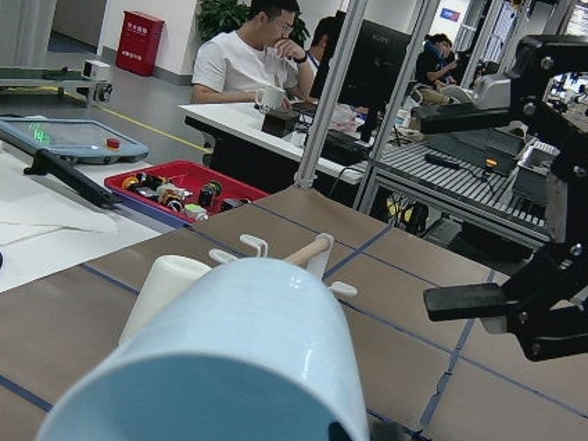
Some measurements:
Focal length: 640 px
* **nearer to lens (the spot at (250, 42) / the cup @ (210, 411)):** cup @ (210, 411)
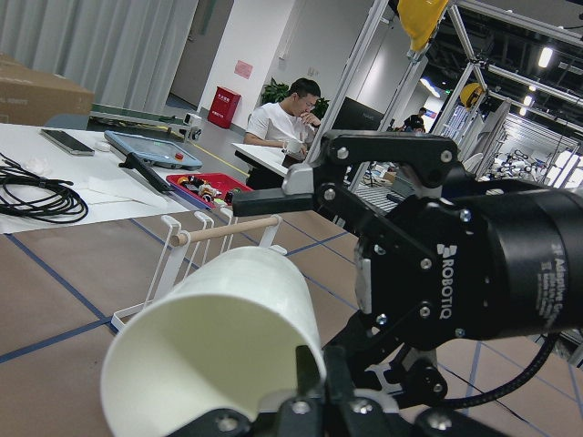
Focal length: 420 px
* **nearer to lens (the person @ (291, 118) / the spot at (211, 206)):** spot at (211, 206)
